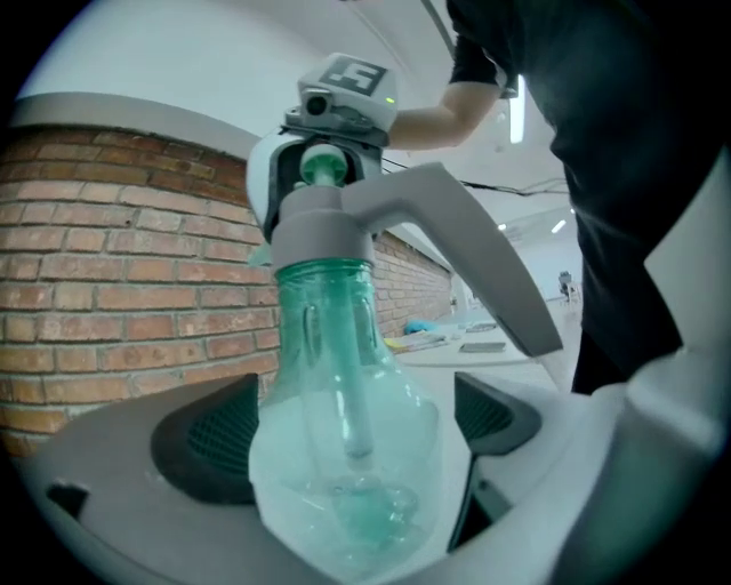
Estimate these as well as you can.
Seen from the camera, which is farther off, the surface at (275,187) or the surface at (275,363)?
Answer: The surface at (275,363).
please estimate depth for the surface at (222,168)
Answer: Around 356mm.
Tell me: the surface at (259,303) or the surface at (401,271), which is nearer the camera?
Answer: The surface at (259,303).
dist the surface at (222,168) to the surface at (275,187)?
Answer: Around 525mm.
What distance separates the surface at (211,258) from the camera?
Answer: Around 336mm.
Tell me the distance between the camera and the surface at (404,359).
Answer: Around 596mm.
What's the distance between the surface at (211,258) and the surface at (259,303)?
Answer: Around 167mm.
